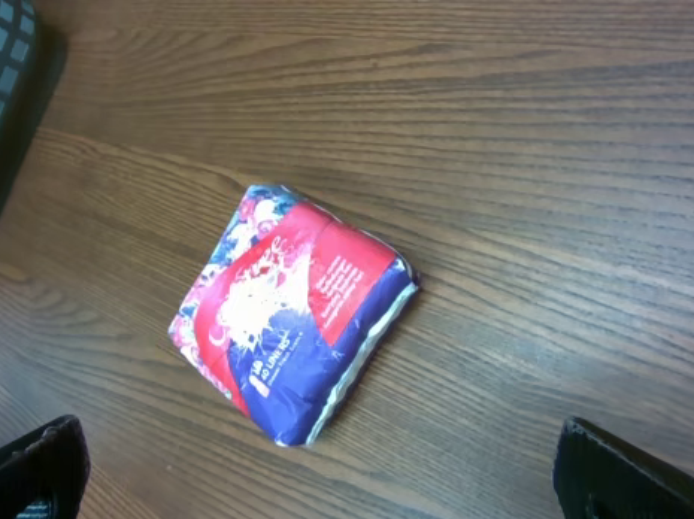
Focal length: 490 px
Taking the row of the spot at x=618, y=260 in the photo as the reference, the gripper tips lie below it.
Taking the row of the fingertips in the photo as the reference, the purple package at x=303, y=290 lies above it.
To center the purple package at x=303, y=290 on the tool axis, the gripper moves 10mm left and 59mm down.
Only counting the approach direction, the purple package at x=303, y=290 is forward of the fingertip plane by 181mm.
